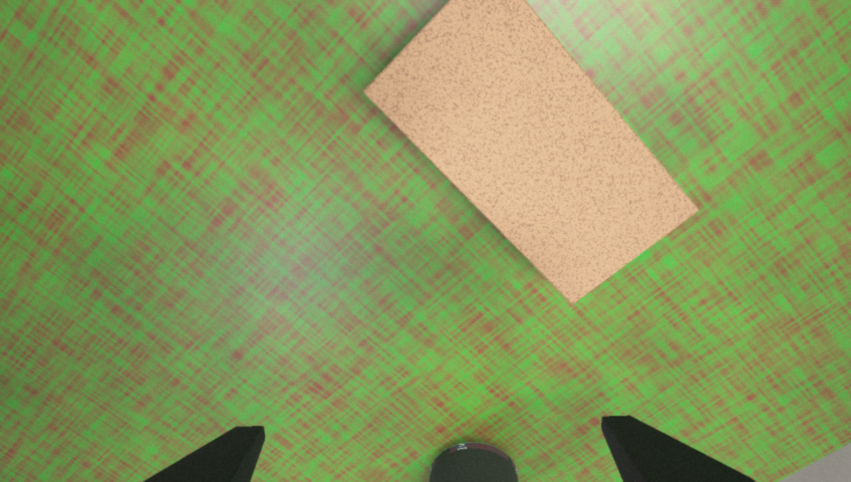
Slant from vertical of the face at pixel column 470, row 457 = 0°
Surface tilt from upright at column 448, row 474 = 0°
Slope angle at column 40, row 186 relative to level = 0°
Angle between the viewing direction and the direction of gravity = 24°
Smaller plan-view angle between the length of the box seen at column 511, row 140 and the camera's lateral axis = 46°
